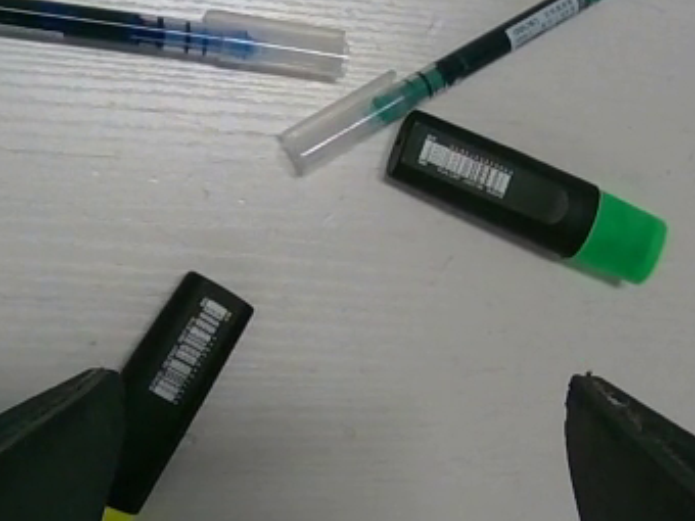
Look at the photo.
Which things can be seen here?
Two pens, two highlighters and the gripper's two dark fingers.
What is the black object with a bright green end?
A highlighter.
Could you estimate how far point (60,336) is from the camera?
0.242 m
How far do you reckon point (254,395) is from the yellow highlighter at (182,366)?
0.031 m
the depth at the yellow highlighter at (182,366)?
0.241 m
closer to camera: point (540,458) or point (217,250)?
point (217,250)
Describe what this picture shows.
Seen from above, two pens with clear caps and two black-bodied highlighters lie on a pale, lightly streaked surface, with dark gripper fingers at the lower corners.
